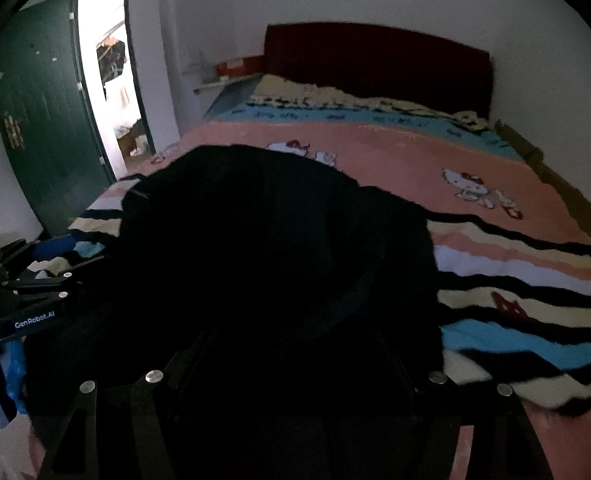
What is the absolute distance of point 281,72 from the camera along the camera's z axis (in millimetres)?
1380

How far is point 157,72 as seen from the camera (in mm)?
1017

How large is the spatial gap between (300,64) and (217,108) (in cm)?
59.9

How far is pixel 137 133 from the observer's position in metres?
2.10

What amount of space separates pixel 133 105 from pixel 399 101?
2.70 metres

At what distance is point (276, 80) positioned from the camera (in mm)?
1375

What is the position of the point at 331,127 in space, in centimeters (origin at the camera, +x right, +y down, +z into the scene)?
(13.6, -43.5, 88.8)

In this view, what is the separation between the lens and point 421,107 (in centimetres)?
112.4

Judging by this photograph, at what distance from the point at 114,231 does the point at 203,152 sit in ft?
0.97

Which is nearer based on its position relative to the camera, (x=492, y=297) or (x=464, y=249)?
(x=492, y=297)

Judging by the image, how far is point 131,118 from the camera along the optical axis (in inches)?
86.35

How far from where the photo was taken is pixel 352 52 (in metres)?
1.18

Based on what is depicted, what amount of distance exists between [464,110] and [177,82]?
1719mm

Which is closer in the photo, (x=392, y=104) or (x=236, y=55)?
(x=392, y=104)

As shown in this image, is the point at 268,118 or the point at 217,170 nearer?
the point at 217,170

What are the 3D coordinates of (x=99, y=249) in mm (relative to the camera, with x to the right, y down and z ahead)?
(-387, 10, 380)

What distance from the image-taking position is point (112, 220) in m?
0.46
